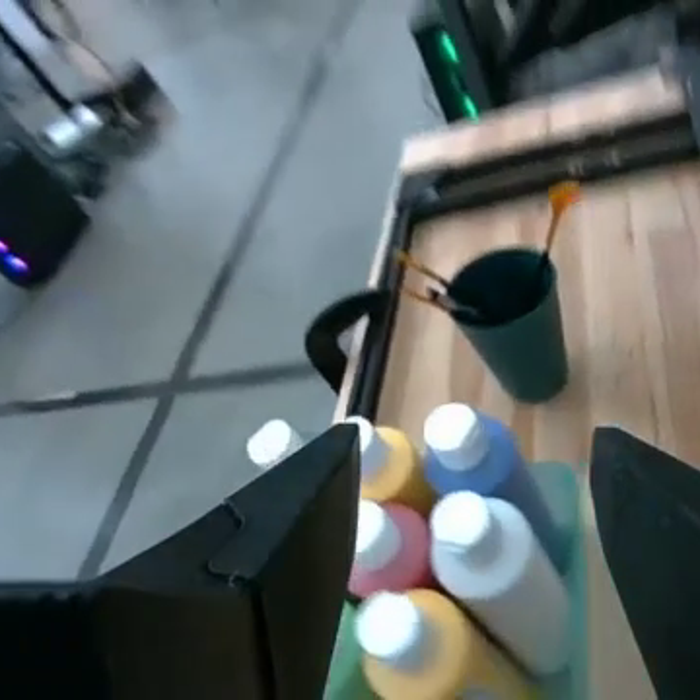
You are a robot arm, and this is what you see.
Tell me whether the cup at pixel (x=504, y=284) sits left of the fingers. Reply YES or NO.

NO.

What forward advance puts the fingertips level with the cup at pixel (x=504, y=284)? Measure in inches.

15.0

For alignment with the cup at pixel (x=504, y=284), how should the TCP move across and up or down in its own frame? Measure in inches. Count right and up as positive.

1.9, -2.4

